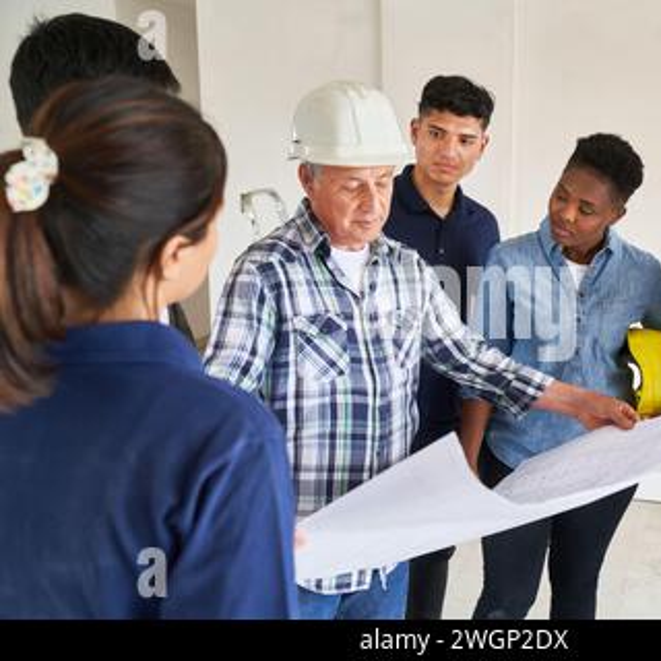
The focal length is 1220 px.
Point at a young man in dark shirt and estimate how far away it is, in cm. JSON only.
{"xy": [451, 255], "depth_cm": 320.9}
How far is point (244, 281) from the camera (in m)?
2.358
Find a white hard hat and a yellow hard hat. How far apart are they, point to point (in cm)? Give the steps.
White hard hat: at (348, 129), depth ≈ 239.9 cm
Yellow hard hat: at (657, 370), depth ≈ 270.8 cm
Difference across the image ≈ 81.9 cm
Depth difference = 270.8 - 239.9 = 30.9 cm
Straight-line distance = √(difference across the image² + depth difference²) = √(81.9² + 30.9²) = 87.5 cm
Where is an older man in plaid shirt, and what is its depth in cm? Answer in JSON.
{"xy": [356, 331], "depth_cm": 243.1}
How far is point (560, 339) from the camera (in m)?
2.853
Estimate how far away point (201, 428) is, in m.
1.671
